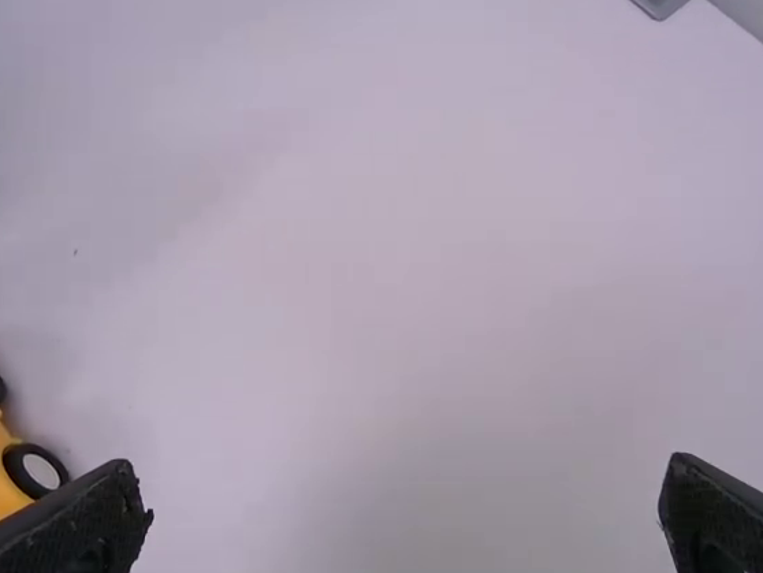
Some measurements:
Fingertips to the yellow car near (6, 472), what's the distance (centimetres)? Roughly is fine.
Approximately 16 cm.
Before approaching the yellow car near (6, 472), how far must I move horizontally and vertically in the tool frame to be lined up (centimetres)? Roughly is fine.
14 cm left / 6 cm down.
